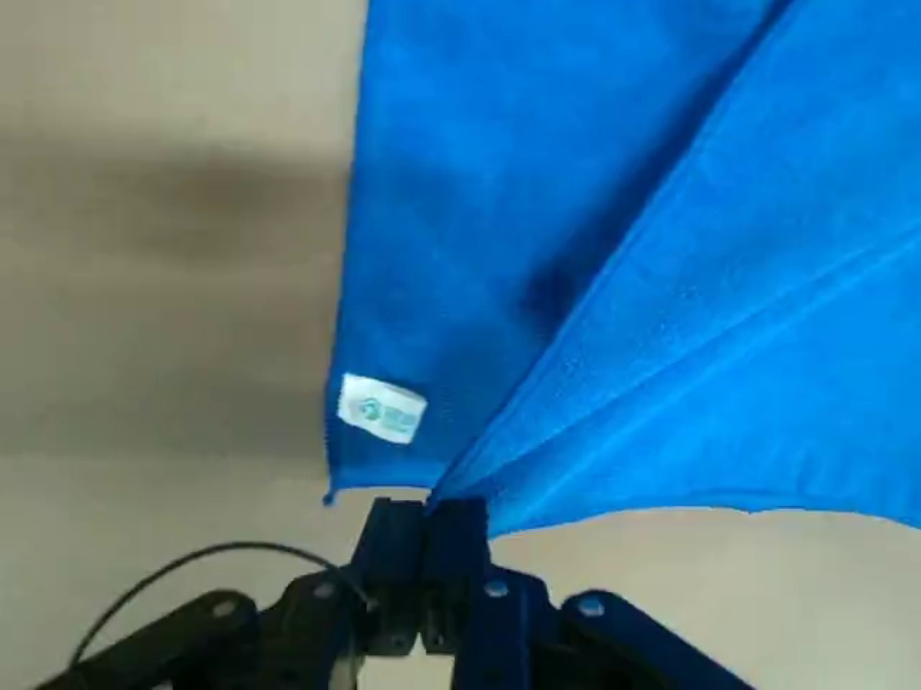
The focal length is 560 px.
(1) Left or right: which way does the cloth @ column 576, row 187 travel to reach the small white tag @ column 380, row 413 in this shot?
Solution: left
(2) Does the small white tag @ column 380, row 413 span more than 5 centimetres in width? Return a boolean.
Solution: false
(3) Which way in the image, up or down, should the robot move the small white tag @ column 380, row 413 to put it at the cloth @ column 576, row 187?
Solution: up
